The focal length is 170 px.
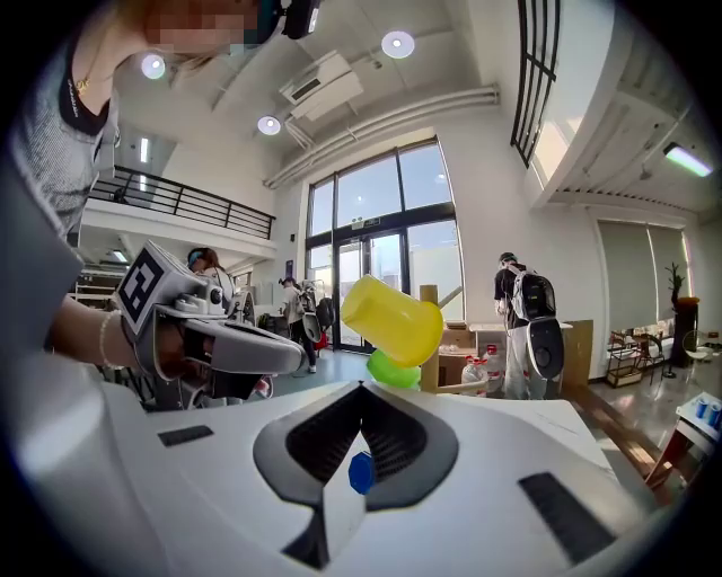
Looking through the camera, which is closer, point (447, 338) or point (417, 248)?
point (447, 338)

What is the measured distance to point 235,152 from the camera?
3.172 meters

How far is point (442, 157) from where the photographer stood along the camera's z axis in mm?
2539

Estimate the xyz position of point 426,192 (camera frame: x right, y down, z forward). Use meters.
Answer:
(1.203, -1.858, 2.836)

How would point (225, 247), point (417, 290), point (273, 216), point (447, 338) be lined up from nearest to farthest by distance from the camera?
point (447, 338) < point (417, 290) < point (225, 247) < point (273, 216)

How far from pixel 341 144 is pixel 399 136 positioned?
1350 mm

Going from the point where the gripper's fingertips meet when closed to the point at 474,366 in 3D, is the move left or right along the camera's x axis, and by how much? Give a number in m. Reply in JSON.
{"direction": "right", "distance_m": 1.059}

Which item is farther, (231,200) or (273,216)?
(273,216)

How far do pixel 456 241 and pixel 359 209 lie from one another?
6.945 feet

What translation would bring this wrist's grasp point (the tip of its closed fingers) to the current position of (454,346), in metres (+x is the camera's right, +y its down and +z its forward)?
(1.141, 0.647, 1.815)

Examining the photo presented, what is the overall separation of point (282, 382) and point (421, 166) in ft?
14.806

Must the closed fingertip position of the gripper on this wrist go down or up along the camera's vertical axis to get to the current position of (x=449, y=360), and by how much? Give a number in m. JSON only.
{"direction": "down", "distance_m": 0.712}

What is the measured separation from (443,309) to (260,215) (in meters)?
5.079

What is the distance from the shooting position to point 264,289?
435.6 cm

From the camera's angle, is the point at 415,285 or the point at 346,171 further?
the point at 346,171

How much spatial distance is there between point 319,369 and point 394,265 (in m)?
2.239

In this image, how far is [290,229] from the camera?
13.382ft

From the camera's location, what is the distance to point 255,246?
391.5 cm

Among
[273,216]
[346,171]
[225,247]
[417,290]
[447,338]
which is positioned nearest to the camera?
[447,338]

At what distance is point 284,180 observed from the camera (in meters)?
4.188

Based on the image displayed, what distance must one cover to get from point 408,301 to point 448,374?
6.559 ft

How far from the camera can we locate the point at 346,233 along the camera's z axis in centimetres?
357.3

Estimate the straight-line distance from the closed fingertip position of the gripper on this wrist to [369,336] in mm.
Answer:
39

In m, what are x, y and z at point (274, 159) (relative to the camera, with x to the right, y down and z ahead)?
(-2.794, -4.157, 4.238)

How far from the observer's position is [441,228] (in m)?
2.745

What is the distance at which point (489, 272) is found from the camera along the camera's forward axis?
2.137 m

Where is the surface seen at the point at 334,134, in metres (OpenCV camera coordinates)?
(-0.714, -3.903, 3.341)
